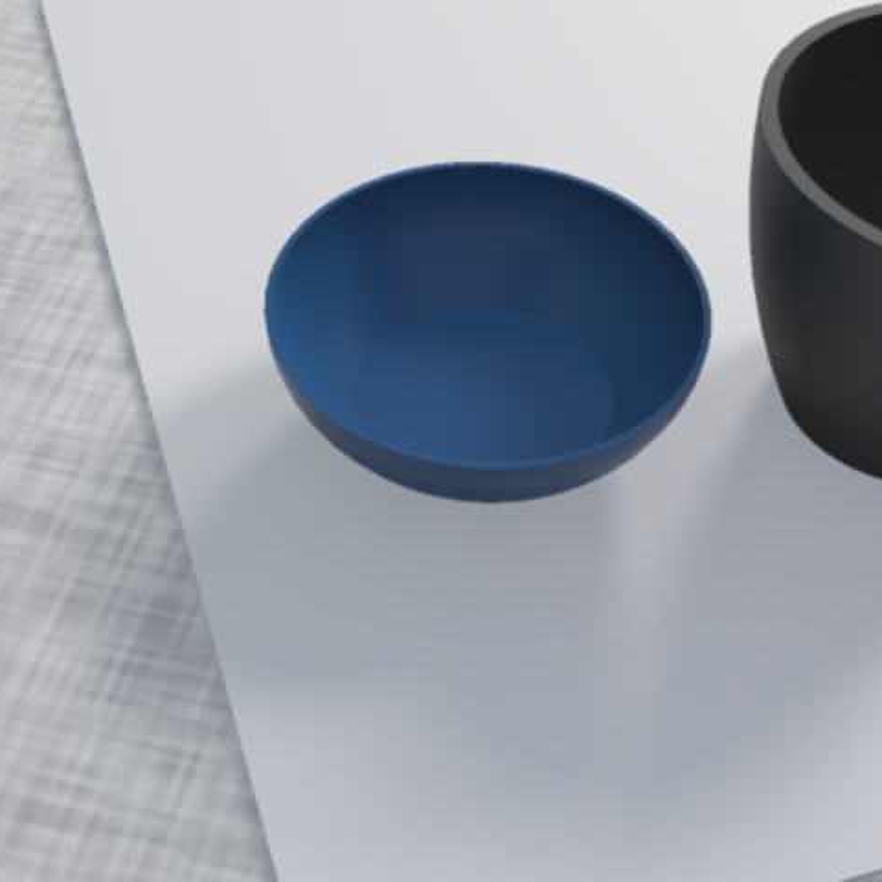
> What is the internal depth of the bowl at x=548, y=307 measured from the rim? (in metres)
0.026 m
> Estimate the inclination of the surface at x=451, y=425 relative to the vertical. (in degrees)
90°
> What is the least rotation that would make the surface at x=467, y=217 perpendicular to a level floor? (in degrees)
27°
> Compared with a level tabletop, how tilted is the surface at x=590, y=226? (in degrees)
69°
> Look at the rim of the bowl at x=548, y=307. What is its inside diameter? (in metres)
0.084 m
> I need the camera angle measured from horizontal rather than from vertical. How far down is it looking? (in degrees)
47°
